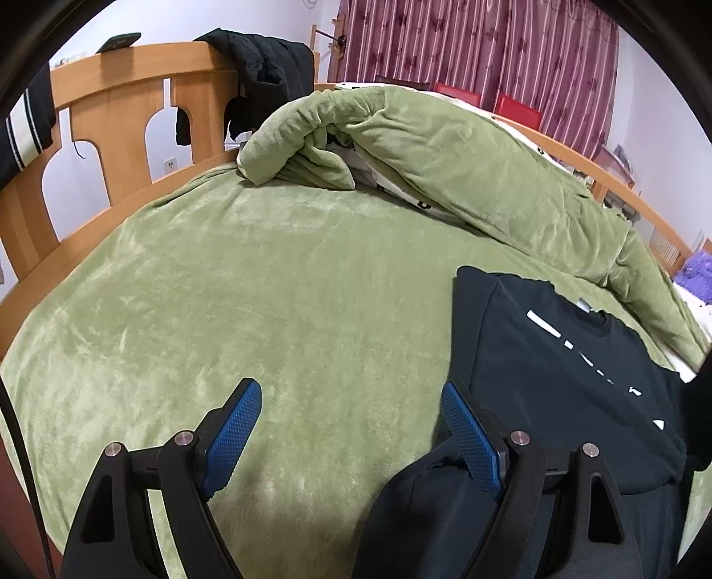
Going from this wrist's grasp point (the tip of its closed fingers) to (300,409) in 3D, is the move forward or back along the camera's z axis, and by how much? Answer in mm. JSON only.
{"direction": "forward", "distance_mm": 85}

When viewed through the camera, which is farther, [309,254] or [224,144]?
[224,144]

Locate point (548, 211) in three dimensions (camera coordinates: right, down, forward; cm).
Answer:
(43.0, -21.5, 45.9)

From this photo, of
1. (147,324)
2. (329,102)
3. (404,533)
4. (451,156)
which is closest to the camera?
(404,533)

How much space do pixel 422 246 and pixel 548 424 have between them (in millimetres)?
318

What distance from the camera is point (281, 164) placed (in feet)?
1.725

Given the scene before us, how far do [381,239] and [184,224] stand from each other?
35.2 cm

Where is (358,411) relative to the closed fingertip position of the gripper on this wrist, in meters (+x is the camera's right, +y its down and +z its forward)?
(0.006, 0.051, 0.091)

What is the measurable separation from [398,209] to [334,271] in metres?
0.253

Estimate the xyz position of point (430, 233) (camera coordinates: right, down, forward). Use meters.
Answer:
(0.139, -0.137, 0.462)

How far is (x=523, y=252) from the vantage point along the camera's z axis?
0.459m

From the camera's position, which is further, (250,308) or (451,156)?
(451,156)

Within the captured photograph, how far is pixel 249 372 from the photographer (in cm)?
23.4

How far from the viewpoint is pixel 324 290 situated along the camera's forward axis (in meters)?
0.323

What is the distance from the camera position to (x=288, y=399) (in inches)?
8.69

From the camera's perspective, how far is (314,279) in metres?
0.336

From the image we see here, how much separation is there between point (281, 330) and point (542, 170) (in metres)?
0.716

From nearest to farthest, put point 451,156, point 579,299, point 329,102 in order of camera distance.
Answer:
1. point 579,299
2. point 329,102
3. point 451,156

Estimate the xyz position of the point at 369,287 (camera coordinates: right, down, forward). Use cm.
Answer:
(2.1, -2.7, 33.5)

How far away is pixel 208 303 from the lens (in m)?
0.290

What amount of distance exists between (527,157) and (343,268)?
0.576 meters

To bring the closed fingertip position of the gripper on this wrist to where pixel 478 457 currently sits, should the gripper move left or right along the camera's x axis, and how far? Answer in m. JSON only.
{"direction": "right", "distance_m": 0.040}

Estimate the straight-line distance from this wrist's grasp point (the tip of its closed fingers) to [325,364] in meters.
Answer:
0.125

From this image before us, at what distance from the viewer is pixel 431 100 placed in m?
0.465

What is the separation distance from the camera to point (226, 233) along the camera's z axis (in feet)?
1.304

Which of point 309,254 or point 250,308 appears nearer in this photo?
point 250,308

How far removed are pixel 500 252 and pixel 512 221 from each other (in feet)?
0.281
